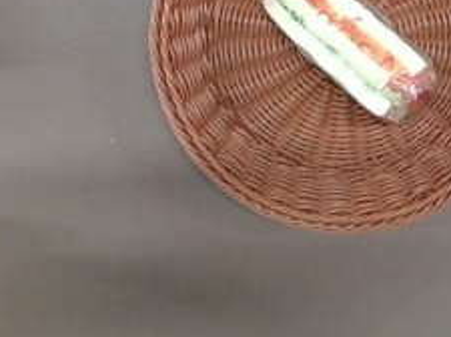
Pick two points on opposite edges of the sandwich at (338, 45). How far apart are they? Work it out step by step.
True size ≈ 5.1 cm
Edge pixels: (318, 68), (369, 11)
Size in pixels = √((369 - 318)² + (68 - 11)²) = 76 px
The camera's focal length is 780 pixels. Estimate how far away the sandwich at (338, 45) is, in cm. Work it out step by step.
Depth = focal length · true size / size in pixels = 780 · 5.1 / 76 = 52.3 cm
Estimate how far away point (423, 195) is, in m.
0.602
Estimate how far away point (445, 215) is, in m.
0.653
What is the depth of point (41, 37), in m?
0.631
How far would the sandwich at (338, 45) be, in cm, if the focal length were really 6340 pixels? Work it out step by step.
Depth = focal length · true size / size in pixels = 6340 · 5.1 / 76 = 425.4 cm
